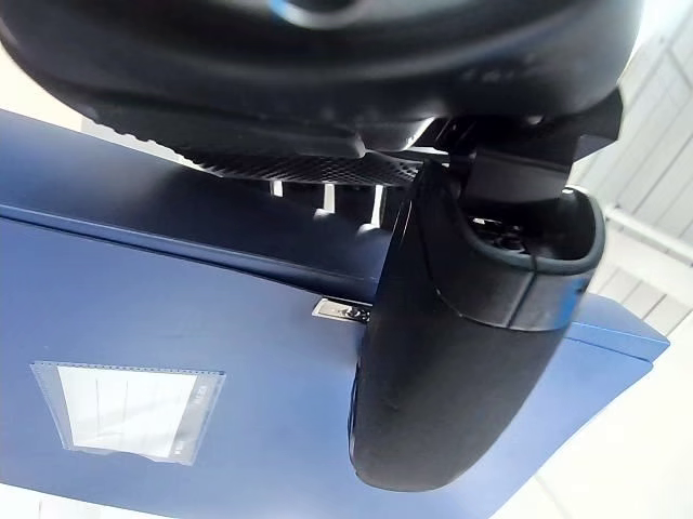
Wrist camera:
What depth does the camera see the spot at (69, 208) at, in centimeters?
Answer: About 8.0 centimeters.
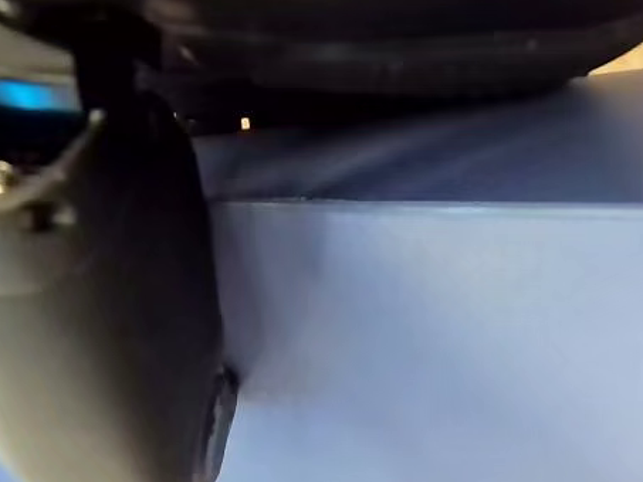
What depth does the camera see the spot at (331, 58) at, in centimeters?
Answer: About 6.1 centimeters.
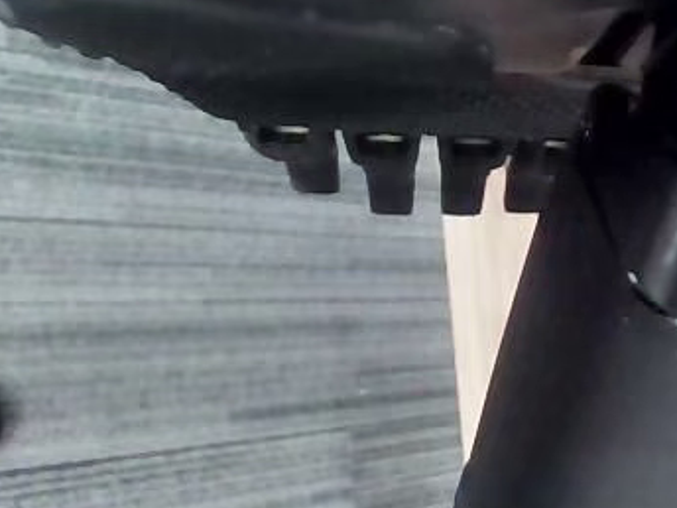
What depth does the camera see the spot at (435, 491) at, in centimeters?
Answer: About 56.2 centimeters.
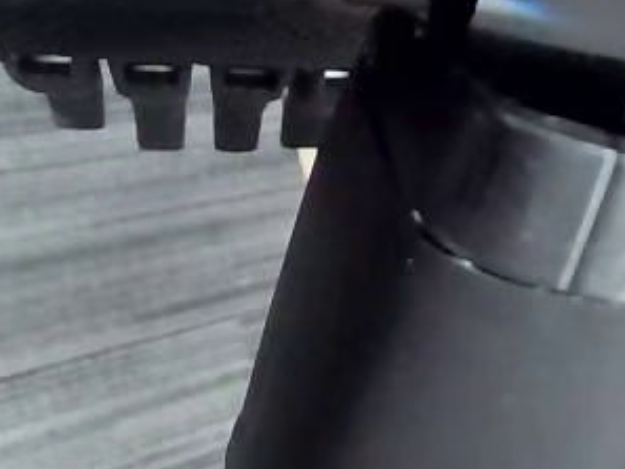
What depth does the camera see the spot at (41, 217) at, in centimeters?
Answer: About 56.9 centimeters.
